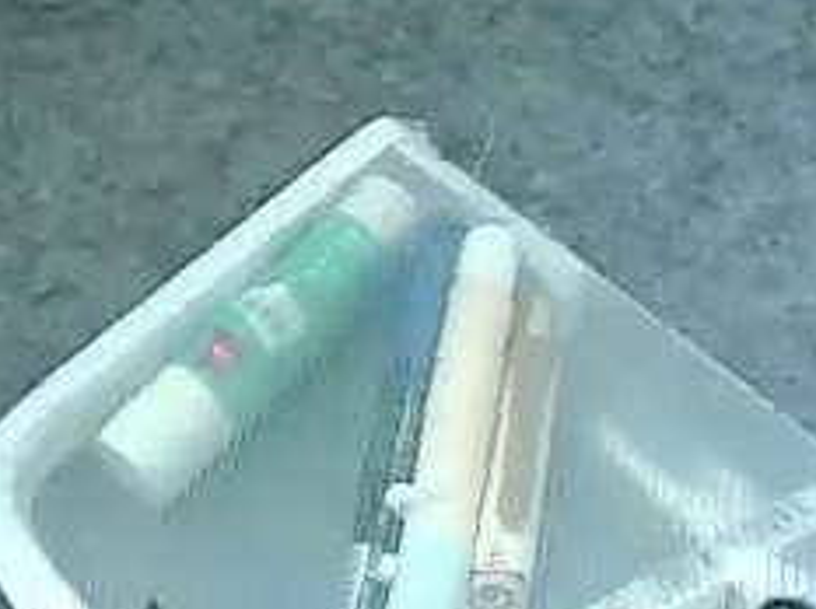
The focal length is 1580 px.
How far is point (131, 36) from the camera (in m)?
0.36
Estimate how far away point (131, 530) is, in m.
0.33
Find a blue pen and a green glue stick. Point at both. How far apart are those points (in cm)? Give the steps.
Blue pen: at (411, 309), depth ≈ 33.1 cm
Green glue stick: at (278, 323), depth ≈ 32.8 cm
Difference across the image ≈ 2.8 cm
Depth difference = 33.1 - 32.8 = 0.3 cm
Distance = sqrt(difference across the image^2 + depth difference^2) = sqrt(2.8^2 + 0.3^2) = 2.8 cm
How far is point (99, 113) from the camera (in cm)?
35.9
